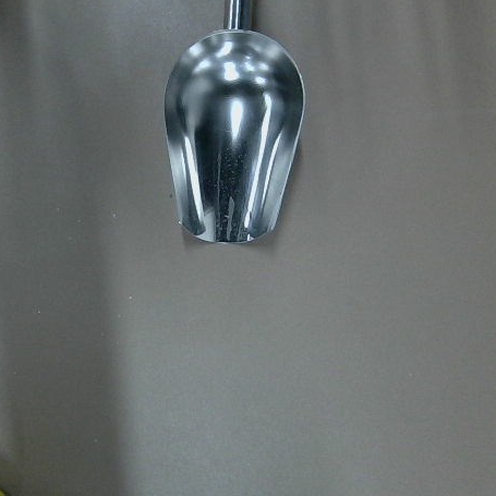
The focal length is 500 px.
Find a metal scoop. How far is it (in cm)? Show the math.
Position in the image: (236, 93)
Edges: (165, 107), (303, 107)
Span in pixels = 303 - 165 = 138 px
True span: about 9.4 cm
Distance = focal length * true span / span in pixels = 500 * 9.4 / 138 = 34.1 cm
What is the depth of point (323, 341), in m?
0.38
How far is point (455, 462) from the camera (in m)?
0.37
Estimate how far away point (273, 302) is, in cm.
37.8
